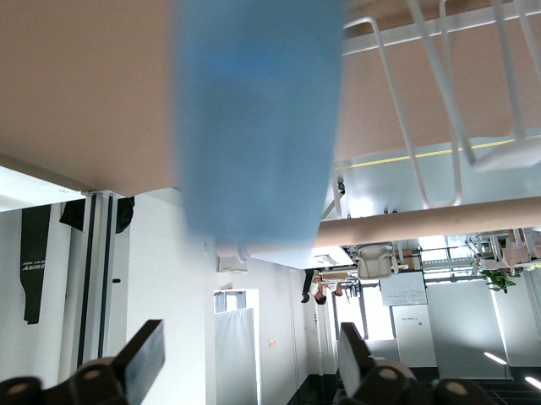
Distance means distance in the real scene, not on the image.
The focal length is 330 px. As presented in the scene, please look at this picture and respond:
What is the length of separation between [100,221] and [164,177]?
165mm

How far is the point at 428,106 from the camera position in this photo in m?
0.37

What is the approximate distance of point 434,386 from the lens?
102 millimetres

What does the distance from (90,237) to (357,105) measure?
50.3cm

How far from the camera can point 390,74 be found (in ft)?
0.95

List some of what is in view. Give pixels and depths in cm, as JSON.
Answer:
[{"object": "cup", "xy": [259, 126], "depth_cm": 10.9}]

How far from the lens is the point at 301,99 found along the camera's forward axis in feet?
0.37

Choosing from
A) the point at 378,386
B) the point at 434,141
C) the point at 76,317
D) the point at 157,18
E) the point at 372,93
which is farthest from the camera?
the point at 76,317

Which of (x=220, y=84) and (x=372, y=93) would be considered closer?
(x=220, y=84)

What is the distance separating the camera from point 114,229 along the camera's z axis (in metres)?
0.61

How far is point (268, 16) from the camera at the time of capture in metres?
0.11

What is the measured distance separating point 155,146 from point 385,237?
348 mm

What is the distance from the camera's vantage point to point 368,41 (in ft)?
0.84

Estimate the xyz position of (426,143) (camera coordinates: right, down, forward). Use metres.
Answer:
(0.218, -0.090, 0.463)

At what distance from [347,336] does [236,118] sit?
95mm

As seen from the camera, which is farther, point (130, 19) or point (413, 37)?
point (413, 37)

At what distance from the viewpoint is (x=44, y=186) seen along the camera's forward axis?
554mm

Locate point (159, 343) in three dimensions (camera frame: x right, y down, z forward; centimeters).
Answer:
(-5.0, 6.1, 14.4)
